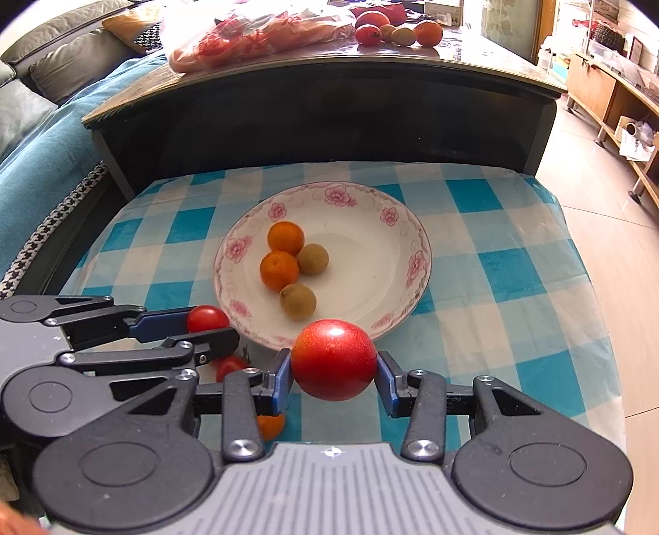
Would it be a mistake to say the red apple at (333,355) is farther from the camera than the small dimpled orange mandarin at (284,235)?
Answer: yes
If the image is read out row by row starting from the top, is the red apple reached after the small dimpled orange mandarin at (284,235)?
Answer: yes
